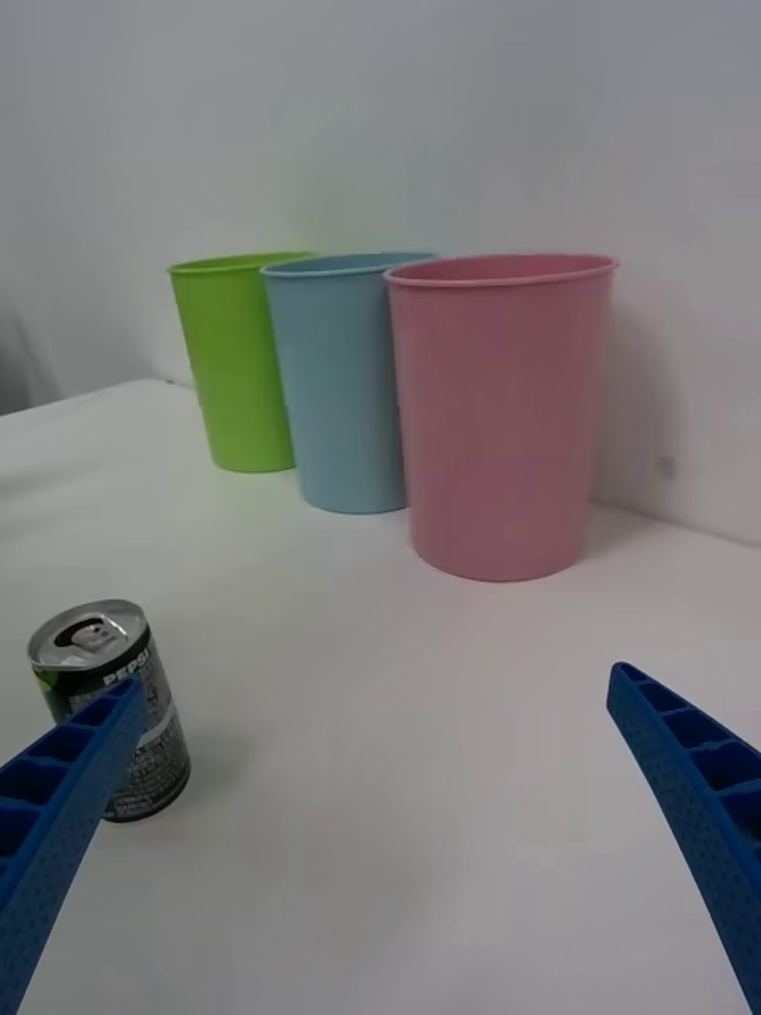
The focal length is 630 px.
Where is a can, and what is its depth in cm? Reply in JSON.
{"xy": [75, 657], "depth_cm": 27.6}
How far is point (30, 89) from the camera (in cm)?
109.8
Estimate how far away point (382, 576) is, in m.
0.503
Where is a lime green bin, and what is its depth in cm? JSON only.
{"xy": [222, 314], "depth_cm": 63.0}
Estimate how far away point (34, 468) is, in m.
0.783
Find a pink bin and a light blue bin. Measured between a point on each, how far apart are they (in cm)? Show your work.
Pink bin: at (500, 389), depth ≈ 41.3 cm
Light blue bin: at (332, 333), depth ≈ 52.1 cm
Difference in the image plane ≈ 13.6 cm
Depth difference = 52.1 - 41.3 = 10.8 cm
Distance = √(difference in the image plane² + depth difference²) = √(13.6² + 10.8²) = 17.4 cm
